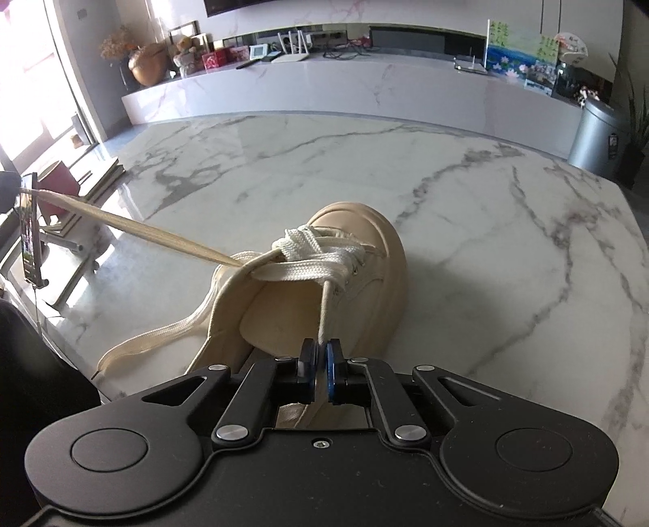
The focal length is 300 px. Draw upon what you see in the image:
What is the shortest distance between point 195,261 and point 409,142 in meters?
0.36

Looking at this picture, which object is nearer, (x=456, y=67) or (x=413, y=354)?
(x=413, y=354)

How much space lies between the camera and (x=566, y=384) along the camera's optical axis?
18.6 centimetres

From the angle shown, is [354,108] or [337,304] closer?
[337,304]

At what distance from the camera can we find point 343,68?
1242mm

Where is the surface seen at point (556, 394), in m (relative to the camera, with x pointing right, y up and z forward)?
(0.198, -0.103, 0.184)

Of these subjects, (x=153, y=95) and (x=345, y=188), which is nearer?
(x=345, y=188)

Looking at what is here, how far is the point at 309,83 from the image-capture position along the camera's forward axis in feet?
4.47

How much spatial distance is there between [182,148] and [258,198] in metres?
0.29

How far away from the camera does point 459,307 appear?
9.90 inches

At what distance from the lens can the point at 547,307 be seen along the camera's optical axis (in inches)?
9.27

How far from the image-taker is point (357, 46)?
4.384ft

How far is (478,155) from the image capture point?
1.321ft

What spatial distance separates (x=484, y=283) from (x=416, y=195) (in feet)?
0.47

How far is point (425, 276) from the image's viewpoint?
0.908 feet

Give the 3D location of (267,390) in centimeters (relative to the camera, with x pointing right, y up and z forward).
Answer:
(-1.4, -3.1, 7.5)

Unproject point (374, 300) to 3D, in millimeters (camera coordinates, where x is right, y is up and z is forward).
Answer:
(36, -19, 211)

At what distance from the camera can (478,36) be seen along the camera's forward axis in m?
1.02

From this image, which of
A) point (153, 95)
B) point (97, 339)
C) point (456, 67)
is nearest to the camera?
point (97, 339)

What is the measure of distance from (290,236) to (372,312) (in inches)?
2.97

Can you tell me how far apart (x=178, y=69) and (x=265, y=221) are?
2204 millimetres

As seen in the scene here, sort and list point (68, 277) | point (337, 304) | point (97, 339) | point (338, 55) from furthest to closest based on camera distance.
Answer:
point (338, 55) > point (68, 277) > point (97, 339) > point (337, 304)

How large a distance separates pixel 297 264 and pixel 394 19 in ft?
5.42
